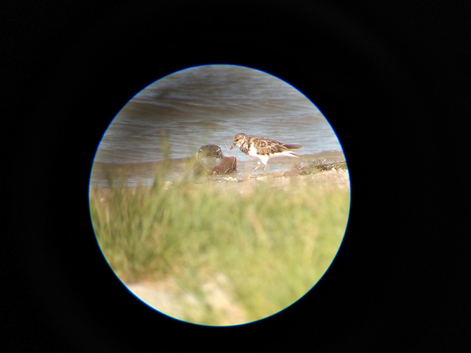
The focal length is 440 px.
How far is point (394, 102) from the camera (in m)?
1.347
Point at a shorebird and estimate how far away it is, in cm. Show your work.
Location: (262, 148)
Opposite edges: (232, 143), (298, 155)
Size in the image = √((298 − 232)² + (155 − 143)²) = 67 px
Actual size ≈ 21.5 cm
Distance from the camera = focal length × actual size / size in the image = 440 × 21.5 / 67 = 141.2 cm
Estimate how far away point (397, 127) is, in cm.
136.4
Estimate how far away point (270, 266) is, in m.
1.398
